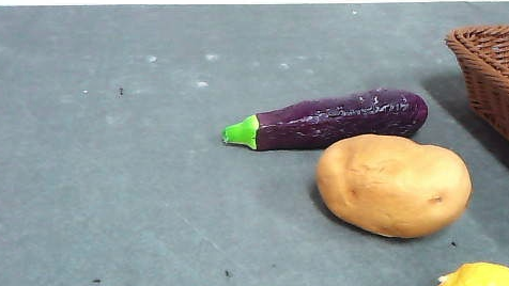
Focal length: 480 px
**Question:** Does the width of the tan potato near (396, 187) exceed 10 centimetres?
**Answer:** No

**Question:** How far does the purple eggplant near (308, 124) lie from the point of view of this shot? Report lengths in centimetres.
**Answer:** The estimated depth of the purple eggplant near (308, 124) from the camera is 38.2 centimetres.

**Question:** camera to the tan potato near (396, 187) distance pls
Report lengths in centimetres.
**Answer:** Seen from the camera, the tan potato near (396, 187) lies at a depth of 27.9 centimetres.

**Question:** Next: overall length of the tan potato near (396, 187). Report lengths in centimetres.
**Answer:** Lengthwise, the tan potato near (396, 187) comes in at around 9.2 centimetres.

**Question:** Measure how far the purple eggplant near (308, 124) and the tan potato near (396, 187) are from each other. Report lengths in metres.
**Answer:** The 3D distance between the purple eggplant near (308, 124) and the tan potato near (396, 187) comes to 0.124 metres.

